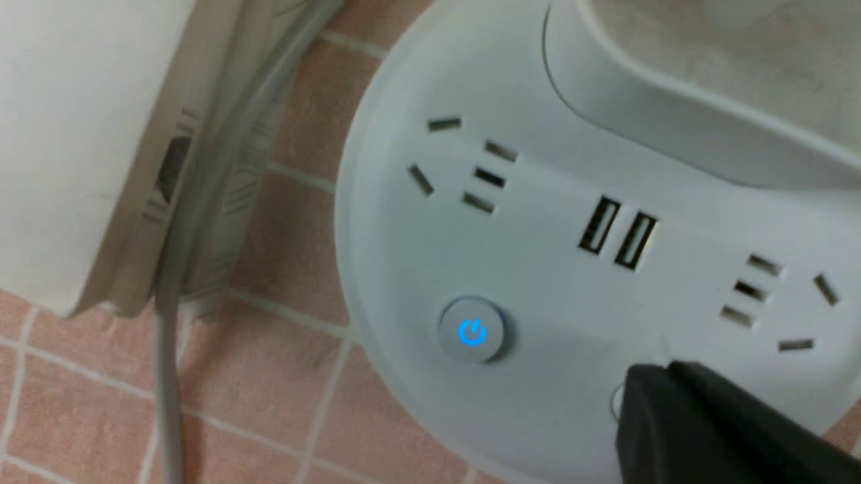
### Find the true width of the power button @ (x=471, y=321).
The power button @ (x=471, y=321): about 1.5 cm.

